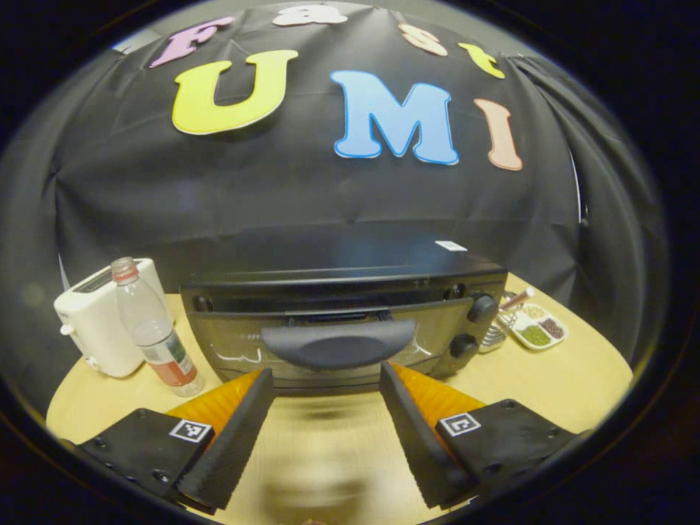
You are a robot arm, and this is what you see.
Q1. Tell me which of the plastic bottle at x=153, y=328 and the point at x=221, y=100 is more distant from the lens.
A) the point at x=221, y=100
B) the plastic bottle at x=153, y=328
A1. A

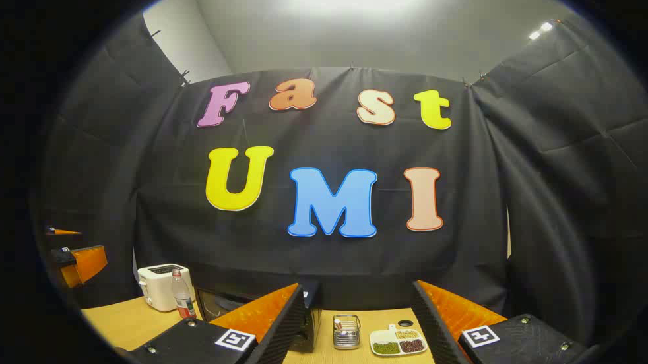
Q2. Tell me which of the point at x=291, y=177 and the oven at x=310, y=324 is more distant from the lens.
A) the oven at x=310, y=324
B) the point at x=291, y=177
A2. B

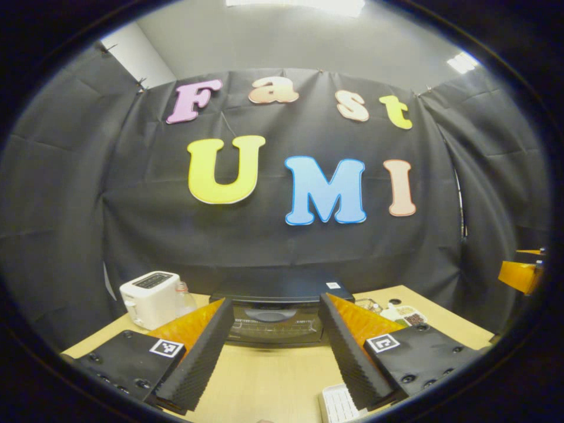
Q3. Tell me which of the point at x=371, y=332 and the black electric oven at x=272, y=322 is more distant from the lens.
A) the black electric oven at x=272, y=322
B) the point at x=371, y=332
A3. A

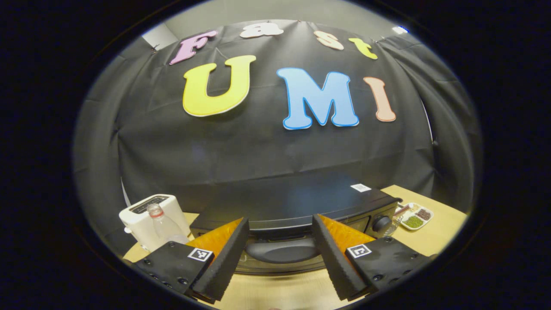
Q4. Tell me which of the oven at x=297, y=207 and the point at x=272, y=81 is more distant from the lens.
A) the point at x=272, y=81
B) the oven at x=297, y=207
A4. A

